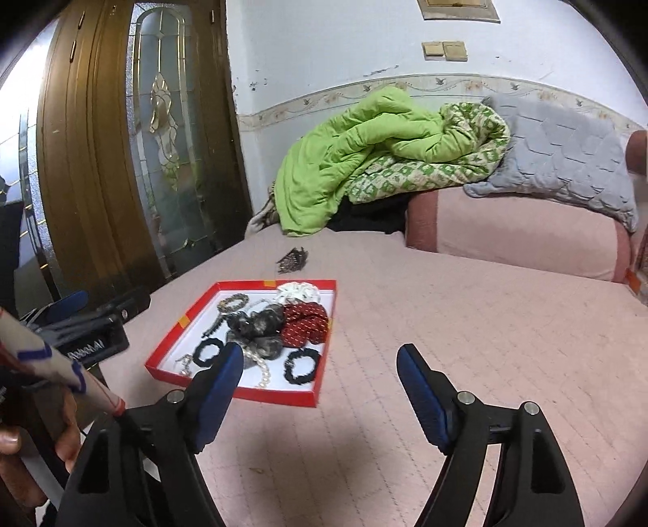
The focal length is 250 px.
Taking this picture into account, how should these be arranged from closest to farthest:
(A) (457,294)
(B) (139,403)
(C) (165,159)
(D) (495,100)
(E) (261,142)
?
(B) (139,403)
(A) (457,294)
(D) (495,100)
(C) (165,159)
(E) (261,142)

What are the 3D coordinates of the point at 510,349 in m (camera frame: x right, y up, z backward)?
(0.286, -0.105, -0.282)

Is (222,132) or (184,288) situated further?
(222,132)

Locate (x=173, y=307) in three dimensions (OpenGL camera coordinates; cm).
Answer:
(-33.4, -6.3, -49.5)

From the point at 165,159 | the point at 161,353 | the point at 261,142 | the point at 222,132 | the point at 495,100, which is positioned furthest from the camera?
the point at 261,142

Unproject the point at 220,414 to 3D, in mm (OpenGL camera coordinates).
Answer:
(-38, -52, -81)

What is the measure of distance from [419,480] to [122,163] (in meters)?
1.174

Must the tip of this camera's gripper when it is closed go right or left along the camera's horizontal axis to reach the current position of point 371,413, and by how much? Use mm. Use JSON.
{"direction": "right", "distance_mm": 57}

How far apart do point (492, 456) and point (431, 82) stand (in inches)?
41.66

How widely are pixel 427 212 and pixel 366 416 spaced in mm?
580

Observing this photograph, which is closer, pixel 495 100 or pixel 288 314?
pixel 288 314

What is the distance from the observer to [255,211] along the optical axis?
1.288 meters

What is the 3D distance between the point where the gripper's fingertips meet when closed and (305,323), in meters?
0.221

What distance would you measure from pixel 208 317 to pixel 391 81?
101.2cm

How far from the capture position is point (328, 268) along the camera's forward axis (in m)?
0.592

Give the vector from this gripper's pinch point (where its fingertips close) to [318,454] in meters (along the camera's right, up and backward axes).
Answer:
(-0.003, -0.137, -0.075)

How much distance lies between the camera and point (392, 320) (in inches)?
15.53

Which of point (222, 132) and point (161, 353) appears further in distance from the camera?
point (222, 132)

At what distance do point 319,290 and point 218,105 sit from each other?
1137 millimetres

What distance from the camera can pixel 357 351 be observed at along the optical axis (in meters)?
0.341

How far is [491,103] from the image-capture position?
0.495 meters

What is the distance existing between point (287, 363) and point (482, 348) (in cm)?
28.2

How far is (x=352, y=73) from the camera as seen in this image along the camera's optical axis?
0.764 m

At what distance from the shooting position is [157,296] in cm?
56.3

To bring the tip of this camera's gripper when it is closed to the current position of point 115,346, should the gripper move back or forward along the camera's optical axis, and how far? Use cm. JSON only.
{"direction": "back", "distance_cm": 1.9}

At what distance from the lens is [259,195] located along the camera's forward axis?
4.212ft

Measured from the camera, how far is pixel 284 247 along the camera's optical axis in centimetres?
73.9
